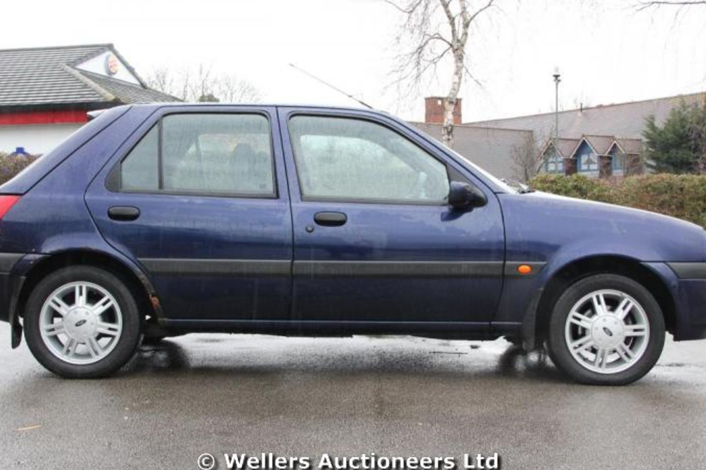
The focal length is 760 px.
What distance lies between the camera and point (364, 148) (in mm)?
4751

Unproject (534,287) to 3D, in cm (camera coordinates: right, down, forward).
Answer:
(109, 32, 457)

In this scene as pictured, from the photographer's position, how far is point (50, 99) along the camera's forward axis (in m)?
19.0

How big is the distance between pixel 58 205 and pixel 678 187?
11.8 meters

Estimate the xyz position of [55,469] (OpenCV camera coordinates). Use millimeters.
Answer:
(-1285, 1014, 3294)

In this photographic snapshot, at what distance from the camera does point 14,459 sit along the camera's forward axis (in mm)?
3411

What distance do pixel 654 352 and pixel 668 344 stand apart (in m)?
1.74

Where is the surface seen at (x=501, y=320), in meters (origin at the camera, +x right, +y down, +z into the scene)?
(0.90, 0.52, 4.63)

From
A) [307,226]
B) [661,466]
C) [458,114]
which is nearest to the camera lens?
[661,466]

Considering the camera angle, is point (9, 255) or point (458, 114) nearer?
point (9, 255)

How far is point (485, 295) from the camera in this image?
459 centimetres

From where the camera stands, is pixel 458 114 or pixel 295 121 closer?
pixel 295 121

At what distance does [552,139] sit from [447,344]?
121ft

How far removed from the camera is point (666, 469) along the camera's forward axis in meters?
3.35

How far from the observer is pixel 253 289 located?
4.61m

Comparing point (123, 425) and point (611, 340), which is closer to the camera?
point (123, 425)

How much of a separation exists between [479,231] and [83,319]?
8.12ft

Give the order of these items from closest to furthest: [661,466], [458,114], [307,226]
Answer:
[661,466] → [307,226] → [458,114]

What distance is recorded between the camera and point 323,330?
470 cm

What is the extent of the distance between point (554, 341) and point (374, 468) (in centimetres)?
178

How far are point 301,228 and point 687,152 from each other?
2907cm

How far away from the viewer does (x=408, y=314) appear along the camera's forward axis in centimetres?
462

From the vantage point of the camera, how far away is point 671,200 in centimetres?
1369
